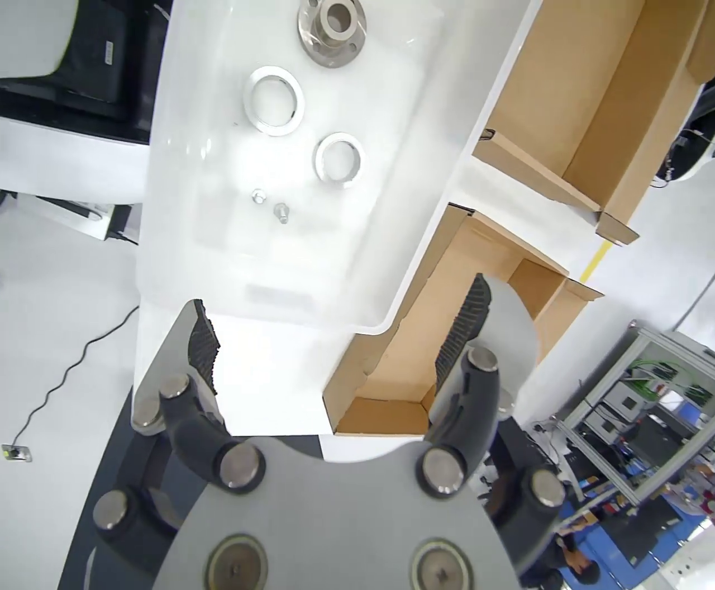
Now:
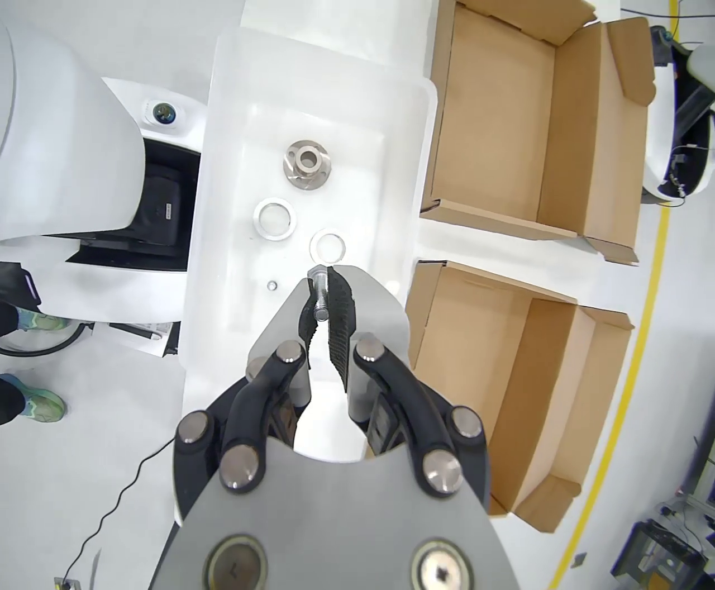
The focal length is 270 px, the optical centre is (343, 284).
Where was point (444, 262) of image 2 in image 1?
[471, 211]
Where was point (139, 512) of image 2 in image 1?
[87, 388]
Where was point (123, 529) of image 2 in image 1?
[71, 402]
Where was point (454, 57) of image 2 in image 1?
out of view
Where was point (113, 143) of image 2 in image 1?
out of view
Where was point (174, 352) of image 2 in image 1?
[119, 236]
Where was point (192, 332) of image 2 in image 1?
[159, 252]
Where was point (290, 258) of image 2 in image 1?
[287, 163]
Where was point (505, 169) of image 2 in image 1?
[558, 108]
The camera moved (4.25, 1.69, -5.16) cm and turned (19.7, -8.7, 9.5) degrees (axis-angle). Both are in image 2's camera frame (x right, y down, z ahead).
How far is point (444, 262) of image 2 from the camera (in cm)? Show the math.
Same point in image 1: (471, 211)
Lens distortion: small
Without the rotation = (471, 211) rotated by (-19.7, 8.7, -9.5) degrees = (511, 279)
Disparity in x = 511 - 444 = 67 px
Pixels from centre = 511 - 343 = 168 px
Depth = (focal length × move right - pixels from centre × move ahead) / disparity = (270 × 4.25 - 168 × (-5.16)) / 67 = (1147.5 - (-866.88)) / 67 = 2014.38 / 67 = 30.1 cm
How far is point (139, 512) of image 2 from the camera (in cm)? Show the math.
Same point in image 1: (87, 388)
Lens distortion: too large to triangulate
Estimated depth ≈ 102.8 cm
